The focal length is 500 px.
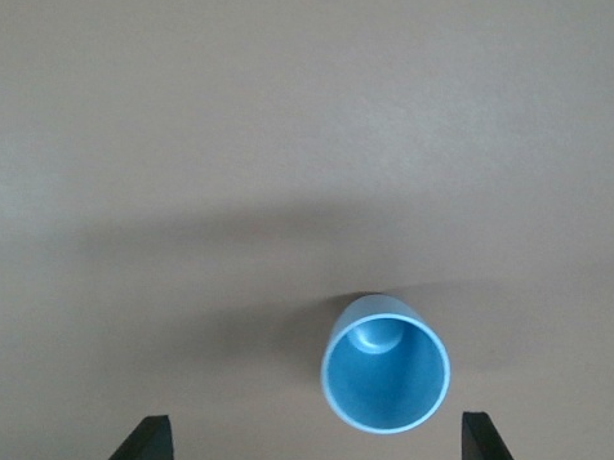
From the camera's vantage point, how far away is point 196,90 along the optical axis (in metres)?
0.396

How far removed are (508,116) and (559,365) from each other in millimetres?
212

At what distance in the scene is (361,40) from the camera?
1.253ft

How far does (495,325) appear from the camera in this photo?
15.80 inches

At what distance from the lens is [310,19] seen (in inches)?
15.08

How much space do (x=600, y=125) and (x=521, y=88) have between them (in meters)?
0.070

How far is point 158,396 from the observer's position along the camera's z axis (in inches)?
16.85

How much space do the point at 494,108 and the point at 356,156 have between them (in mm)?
114

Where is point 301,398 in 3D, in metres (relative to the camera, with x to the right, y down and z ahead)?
(-0.005, 0.143, 0.420)

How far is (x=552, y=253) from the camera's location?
0.390 metres

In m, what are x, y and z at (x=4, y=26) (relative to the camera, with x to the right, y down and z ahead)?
(-0.228, -0.154, 0.400)

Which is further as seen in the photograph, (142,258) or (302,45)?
(142,258)

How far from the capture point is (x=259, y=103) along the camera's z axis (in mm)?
393

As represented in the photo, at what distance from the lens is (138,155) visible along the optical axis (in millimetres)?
404

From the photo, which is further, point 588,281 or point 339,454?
point 339,454

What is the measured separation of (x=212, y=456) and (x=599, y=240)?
372mm

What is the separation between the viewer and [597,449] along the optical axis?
16.03 inches

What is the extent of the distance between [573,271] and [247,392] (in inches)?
11.40

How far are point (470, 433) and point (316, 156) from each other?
0.949ft

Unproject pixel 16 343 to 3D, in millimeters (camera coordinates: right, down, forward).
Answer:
(-240, 94, 430)

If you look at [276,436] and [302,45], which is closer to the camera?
[302,45]
